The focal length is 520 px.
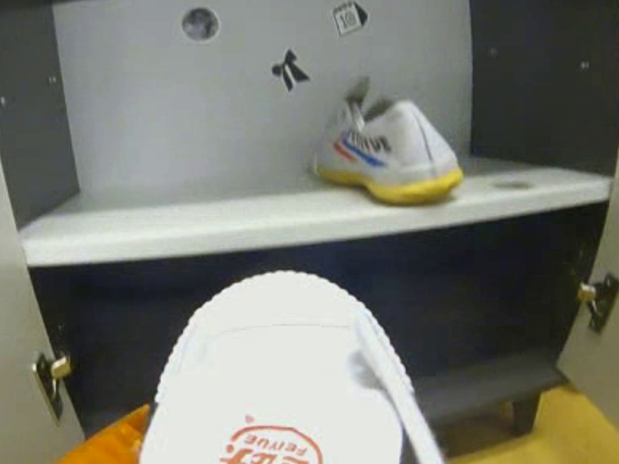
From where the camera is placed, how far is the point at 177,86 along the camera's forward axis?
449 millimetres

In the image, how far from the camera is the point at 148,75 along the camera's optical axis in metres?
0.437

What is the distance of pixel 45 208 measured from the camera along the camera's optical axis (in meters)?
0.349

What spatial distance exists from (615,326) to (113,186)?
1.593ft

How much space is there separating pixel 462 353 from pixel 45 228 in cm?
39.9

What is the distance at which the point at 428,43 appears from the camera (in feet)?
1.639

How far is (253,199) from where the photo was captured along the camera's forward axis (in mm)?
393

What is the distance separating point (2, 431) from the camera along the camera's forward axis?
8.92 inches

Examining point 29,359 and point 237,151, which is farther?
point 237,151

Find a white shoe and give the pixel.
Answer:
(277,425)

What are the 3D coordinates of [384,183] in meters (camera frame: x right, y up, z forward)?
(0.052, 0.037, 0.348)

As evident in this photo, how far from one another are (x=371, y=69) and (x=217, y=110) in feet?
0.541

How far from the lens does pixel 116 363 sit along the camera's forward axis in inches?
17.82

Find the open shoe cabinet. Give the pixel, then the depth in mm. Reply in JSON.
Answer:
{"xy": [290, 218], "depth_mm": 334}

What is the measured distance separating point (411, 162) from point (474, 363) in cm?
25.5

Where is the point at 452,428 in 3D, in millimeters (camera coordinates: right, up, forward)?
(172, -249, 525)

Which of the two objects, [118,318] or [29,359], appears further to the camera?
[118,318]

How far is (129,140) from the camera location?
1.500ft
